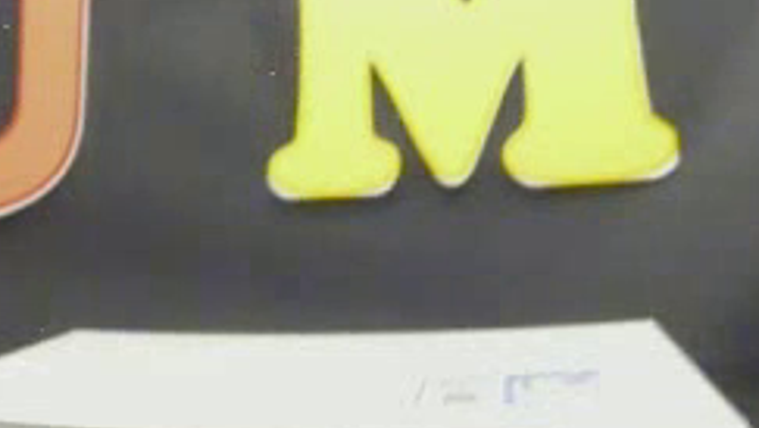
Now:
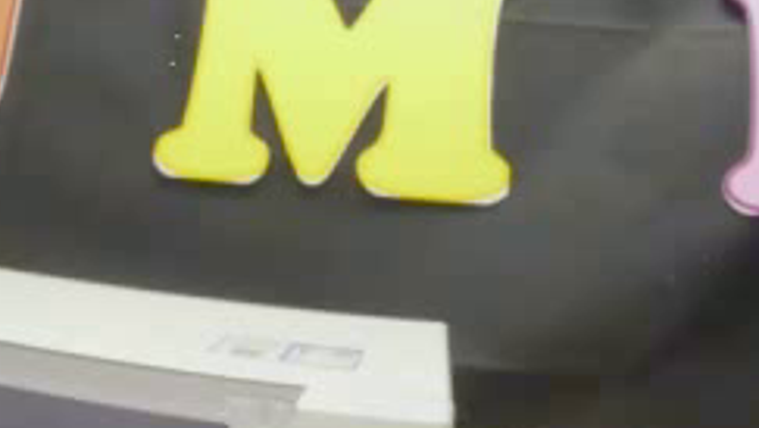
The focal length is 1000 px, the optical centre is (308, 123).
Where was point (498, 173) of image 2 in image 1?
[663, 140]
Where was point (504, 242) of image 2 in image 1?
[684, 216]
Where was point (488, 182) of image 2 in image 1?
[655, 152]
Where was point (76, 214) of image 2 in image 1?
[193, 256]
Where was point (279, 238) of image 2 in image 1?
[431, 251]
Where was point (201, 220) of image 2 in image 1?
[336, 243]
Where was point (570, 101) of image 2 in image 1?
[728, 48]
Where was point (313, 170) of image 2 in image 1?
[454, 167]
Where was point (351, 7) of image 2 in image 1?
out of view
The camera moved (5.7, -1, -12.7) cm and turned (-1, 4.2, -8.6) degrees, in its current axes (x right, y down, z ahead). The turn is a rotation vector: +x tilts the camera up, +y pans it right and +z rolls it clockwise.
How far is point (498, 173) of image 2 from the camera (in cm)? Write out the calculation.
Same point in image 1: (663, 140)
Lens distortion: too large to triangulate
Depth by eye ≈ 95.6 cm
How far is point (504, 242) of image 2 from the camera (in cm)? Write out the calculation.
Same point in image 1: (684, 216)
Lens distortion: too large to triangulate
Depth by eye ≈ 94.2 cm
